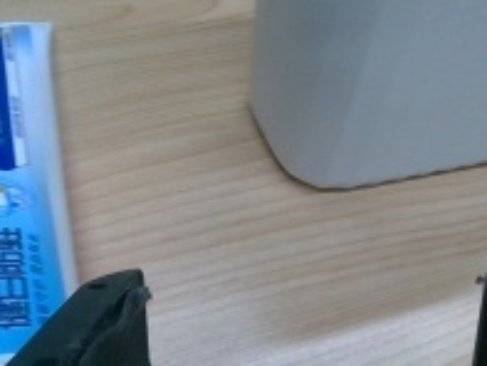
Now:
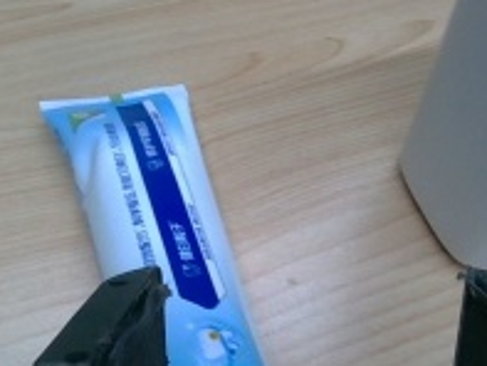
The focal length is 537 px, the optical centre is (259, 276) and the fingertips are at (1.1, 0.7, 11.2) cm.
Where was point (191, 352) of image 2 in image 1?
out of view
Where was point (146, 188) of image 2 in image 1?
out of view
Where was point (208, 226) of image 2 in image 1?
[32, 117]
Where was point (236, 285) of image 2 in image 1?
[46, 162]
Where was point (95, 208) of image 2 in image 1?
out of view
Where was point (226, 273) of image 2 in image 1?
[36, 150]
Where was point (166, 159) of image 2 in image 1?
[2, 61]
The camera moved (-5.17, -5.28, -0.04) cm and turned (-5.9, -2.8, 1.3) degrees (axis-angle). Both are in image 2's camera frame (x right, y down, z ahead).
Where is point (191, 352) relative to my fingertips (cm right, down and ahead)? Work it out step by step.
Match in image 1: out of view, so can't triangulate
Depth by eye ≈ 14.2 cm
Right of the camera = (x - centre x) * depth / focal length = (191 - 259) * 14.2 / 537 = -1.8 cm
Down from the camera = (y - centre y) * depth / focal length = (352 - 276) * 14.2 / 537 = 2.0 cm
Offset = (right, down, depth) - fingertips = (-1.8, 2.0, 14.2) - (1.1, 0.7, 11.2) = (-2.9, 1.3, 3.0) cm
Between the fingers? no
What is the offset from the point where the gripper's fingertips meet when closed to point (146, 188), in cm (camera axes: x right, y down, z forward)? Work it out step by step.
Match in image 1: out of view, so can't triangulate
Depth by eye ≈ 17.5 cm
Right of the camera = (x - centre x) * depth / focal length = (146 - 259) * 17.5 / 537 = -3.7 cm
Down from the camera = (y - centre y) * depth / focal length = (188 - 276) * 17.5 / 537 = -2.9 cm
Offset = (right, down, depth) - fingertips = (-3.7, -2.9, 17.5) - (1.1, 0.7, 11.2) = (-4.8, -3.6, 6.3) cm
Between the fingers? no
